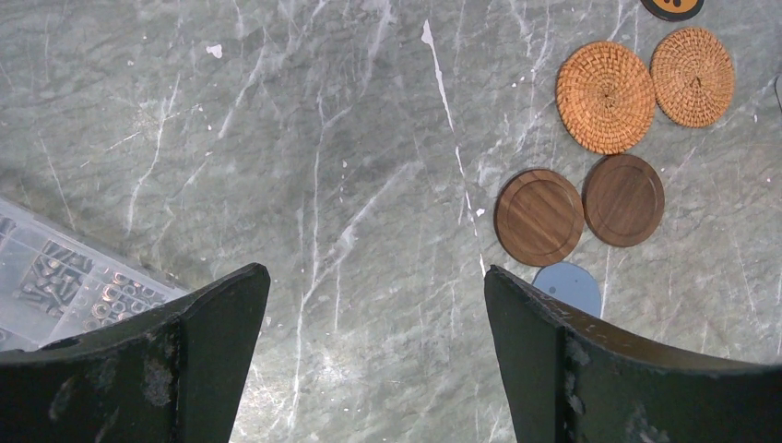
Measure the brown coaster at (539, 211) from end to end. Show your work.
Real span ≈ 8.9 cm
Edges: (539, 169), (539, 266)
Apparent span = 266 - 169 = 97 px
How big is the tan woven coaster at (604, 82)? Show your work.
Real span ≈ 10.7 cm
Edges: (605, 41), (605, 153)
Apparent span = 153 - 41 = 112 px
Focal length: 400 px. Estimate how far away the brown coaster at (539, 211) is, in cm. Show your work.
Depth = focal length · real span / apparent span = 400 · 8.9 / 97 = 36.7 cm
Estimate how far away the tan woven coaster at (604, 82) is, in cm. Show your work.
Depth = focal length · real span / apparent span = 400 · 10.7 / 112 = 38.2 cm
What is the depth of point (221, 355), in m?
0.11
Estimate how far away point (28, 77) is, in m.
0.29
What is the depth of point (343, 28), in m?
0.34
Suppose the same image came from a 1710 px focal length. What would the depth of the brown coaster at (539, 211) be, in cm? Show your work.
Depth = focal length · real span / apparent span = 1710 · 8.9 / 97 = 156.9 cm
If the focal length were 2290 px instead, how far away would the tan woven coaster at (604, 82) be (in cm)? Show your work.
Depth = focal length · real span / apparent span = 2290 · 10.7 / 112 = 218.8 cm
